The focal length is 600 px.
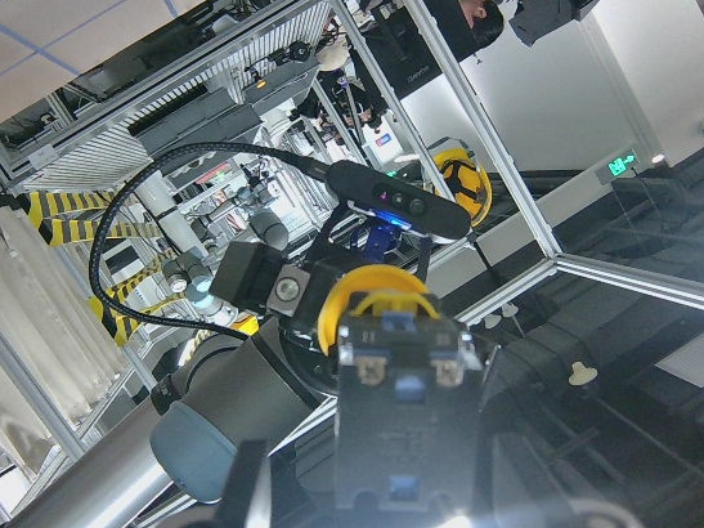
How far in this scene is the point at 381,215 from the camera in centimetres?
33.5

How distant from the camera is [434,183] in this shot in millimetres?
2000

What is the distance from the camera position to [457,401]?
22.7cm

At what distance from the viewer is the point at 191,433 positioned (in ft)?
1.32

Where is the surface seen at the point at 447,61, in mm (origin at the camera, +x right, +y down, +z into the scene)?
(219, -466, 1370)

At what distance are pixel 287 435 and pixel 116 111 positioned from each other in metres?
1.65

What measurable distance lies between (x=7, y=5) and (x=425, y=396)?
897mm

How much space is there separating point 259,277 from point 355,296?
46 mm

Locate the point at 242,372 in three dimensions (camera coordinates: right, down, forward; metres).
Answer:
(-0.075, 0.075, 0.408)

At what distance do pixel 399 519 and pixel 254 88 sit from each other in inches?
91.22

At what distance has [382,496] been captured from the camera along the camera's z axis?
0.24 metres

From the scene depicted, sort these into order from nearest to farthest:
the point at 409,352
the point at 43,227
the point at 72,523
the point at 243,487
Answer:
the point at 243,487, the point at 409,352, the point at 72,523, the point at 43,227

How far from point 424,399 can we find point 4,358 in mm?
1235

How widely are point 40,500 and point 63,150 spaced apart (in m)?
1.55

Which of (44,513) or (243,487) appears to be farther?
(44,513)

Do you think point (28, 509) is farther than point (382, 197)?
Yes

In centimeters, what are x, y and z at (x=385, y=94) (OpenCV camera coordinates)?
(11.1, -56.3, 197.9)

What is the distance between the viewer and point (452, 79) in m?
1.38

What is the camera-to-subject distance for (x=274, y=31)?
78.10 inches

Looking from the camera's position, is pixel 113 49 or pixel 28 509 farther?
pixel 113 49

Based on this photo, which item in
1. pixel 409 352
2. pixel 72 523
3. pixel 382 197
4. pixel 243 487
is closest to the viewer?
pixel 243 487

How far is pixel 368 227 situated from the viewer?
0.34 m

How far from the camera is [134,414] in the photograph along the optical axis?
0.52 m
